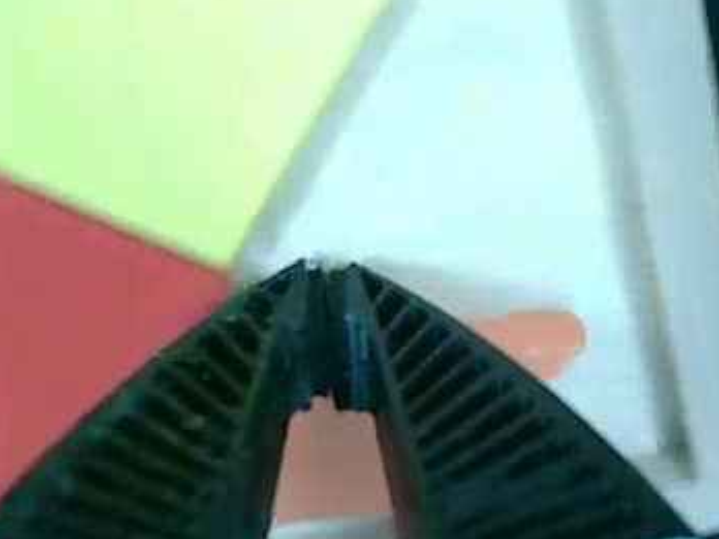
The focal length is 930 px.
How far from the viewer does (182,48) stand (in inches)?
4.72

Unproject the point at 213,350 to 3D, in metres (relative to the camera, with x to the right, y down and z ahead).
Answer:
(-0.017, 0.010, 0.115)

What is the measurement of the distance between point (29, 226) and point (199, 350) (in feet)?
0.115

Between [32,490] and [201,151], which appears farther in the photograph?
[201,151]

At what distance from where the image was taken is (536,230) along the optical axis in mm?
129

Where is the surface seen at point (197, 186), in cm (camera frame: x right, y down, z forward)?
(-2.2, -1.1, 12.9)

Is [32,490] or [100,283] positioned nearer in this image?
[32,490]

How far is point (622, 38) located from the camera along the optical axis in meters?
0.116

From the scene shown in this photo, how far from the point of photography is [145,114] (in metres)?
0.124

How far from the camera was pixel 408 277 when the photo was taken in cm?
13.6

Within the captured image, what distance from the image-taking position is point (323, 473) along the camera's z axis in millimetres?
154

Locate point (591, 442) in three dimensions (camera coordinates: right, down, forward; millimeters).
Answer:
(24, 18, 96)

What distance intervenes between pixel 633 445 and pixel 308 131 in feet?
0.233

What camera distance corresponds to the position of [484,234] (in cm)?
13.1

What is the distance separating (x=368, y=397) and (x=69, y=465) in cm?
3.8

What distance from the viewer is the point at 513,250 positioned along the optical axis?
0.132 m

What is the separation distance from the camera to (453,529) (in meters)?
0.089

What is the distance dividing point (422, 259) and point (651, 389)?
0.133 feet

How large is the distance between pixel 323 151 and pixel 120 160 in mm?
27

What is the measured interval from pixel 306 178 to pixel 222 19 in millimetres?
24

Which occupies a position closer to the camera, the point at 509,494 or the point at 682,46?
the point at 509,494
